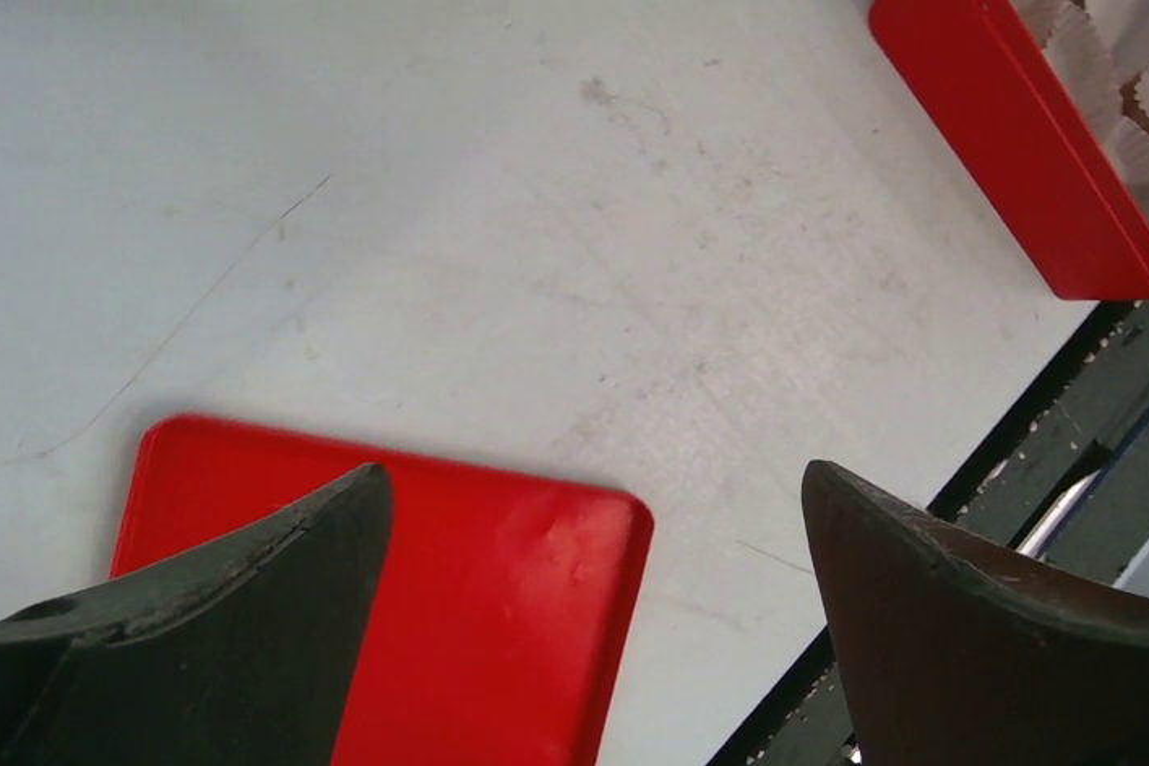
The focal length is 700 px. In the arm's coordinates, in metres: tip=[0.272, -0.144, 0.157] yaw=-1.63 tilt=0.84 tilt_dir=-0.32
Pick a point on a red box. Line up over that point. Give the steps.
Red box: pixel (958, 44)
Spot straight below the gripper: (498, 406)
Offset right in the picture ≈ 0.194 m
Offset up in the picture ≈ 0.156 m
Picture right, in the arm's axes = (cos(yaw), sin(yaw)) = (cos(-1.63), sin(-1.63)) = (-0.059, -0.998)
Picture up, in the arm's axes = (-sin(yaw), cos(yaw)) = (0.998, -0.059)
Move = offset right × picture right + offset up × picture up = 0.194 × (-0.059, -0.998) + 0.156 × (0.998, -0.059) = (0.144, -0.203) m
Target = tip + move = (0.272, -0.144) + (0.144, -0.203) = (0.416, -0.347) m
Length of the move = √(0.144² + (-0.203)²) = 0.249 m
Already lined up (within 0.02 m)? 0.249 ≥ 0.02, so no
